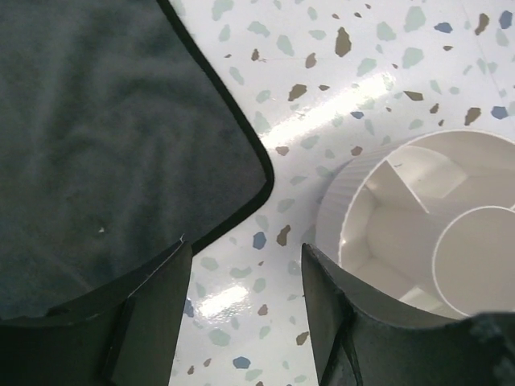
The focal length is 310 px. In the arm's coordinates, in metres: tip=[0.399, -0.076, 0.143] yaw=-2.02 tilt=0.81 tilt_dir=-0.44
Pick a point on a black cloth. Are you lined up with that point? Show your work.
Black cloth: pixel (105, 137)
Where the gripper would land if it went straight down: (251, 217)
Gap right in the picture ≈ -0.124 m
Gap up in the picture ≈ 0.069 m
Picture right, in the arm's axes = (cos(yaw), sin(yaw)) = (cos(-2.02), sin(-2.02)) = (-0.434, -0.901)
Picture up, in the arm's axes = (-sin(yaw), cos(yaw)) = (0.901, -0.434)
Move = gap right × picture right + gap up × picture up = -0.124 × (-0.434, -0.901) + 0.069 × (0.901, -0.434) = (0.116, 0.082) m
New position = tip + move = (0.399, -0.076) + (0.116, 0.082) = (0.515, 0.006) m
Distance to move = √(0.116² + 0.082²) = 0.142 m
Lined up (within 0.02 m)? 0.142 ≥ 0.02, so no
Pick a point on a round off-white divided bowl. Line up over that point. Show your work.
Round off-white divided bowl: pixel (402, 218)
Where the gripper would land if it went straight down: (251, 217)
Gap right in the picture ≈ 0.101 m
Gap up in the picture ≈ 0.009 m
Picture right, in the arm's axes = (cos(yaw), sin(yaw)) = (cos(-2.02), sin(-2.02)) = (-0.434, -0.901)
Picture up, in the arm's axes = (-sin(yaw), cos(yaw)) = (0.901, -0.434)
Move = gap right × picture right + gap up × picture up = 0.101 × (-0.434, -0.901) + 0.009 × (0.901, -0.434) = (-0.036, -0.095) m
New position = tip + move = (0.399, -0.076) + (-0.036, -0.095) = (0.363, -0.171) m
Distance to move = √((-0.036)² + (-0.095)²) = 0.102 m
Already lined up (within 0.02 m)? 0.102 ≥ 0.02, so no
